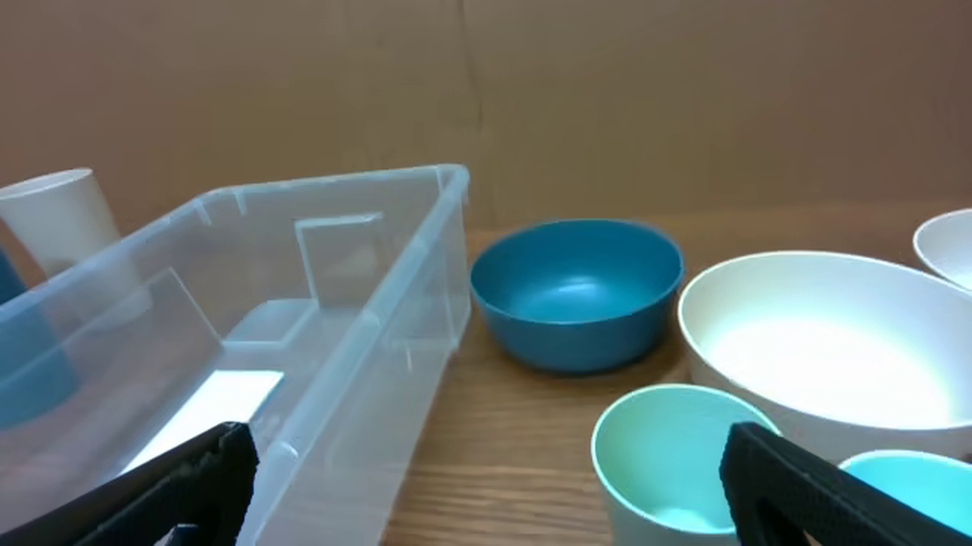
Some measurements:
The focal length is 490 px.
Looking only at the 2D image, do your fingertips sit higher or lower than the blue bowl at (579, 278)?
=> lower
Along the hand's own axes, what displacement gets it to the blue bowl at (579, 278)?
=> right: 0.090 m, down: 0.130 m, forward: 0.354 m
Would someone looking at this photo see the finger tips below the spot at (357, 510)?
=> no
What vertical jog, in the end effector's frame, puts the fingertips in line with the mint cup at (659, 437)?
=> down: 0.108 m
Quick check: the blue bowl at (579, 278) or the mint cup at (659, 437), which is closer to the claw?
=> the mint cup
